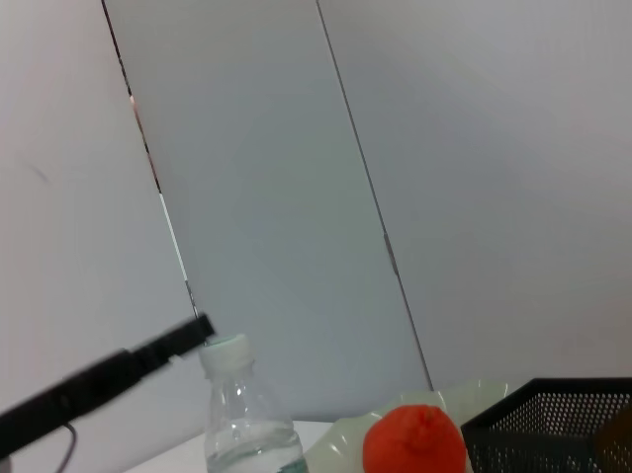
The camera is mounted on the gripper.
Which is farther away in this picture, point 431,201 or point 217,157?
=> point 217,157
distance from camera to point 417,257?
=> 62.1 cm
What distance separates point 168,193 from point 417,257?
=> 47.3 cm
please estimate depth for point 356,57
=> 62.0 cm
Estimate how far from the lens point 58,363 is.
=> 81.3 cm
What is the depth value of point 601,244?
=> 48.0 cm
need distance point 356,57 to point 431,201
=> 17.0 cm
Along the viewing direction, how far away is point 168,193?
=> 94.1 cm
